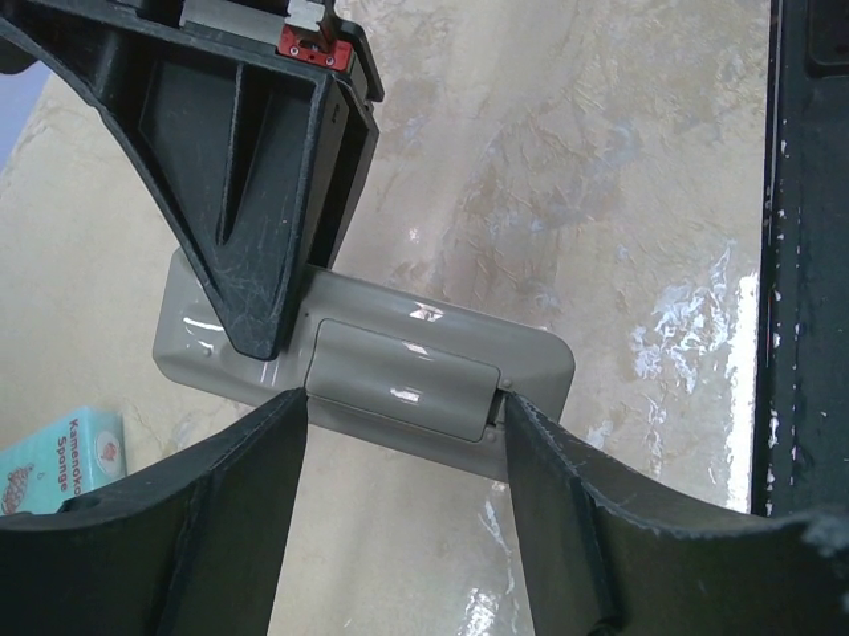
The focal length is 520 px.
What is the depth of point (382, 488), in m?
0.299
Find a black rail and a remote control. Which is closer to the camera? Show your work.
Black rail: at (809, 265), depth ≈ 26.0 cm
Remote control: at (531, 365), depth ≈ 15.1 cm
Comparison: 15.1 < 26.0
Closer to the camera: remote control
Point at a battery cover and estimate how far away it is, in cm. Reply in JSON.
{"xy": [399, 384], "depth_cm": 15.2}
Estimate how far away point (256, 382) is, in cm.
15.7
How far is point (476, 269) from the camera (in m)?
0.325
